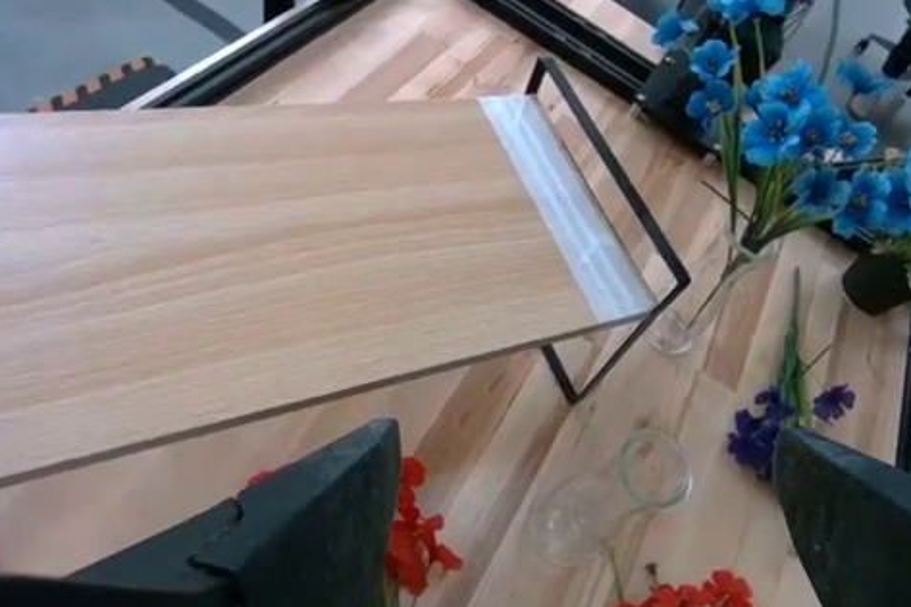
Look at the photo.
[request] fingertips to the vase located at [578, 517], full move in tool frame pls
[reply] 1.7 centimetres right; 22.5 centimetres down; 30.2 centimetres forward.
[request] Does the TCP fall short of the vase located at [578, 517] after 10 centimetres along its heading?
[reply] Yep.
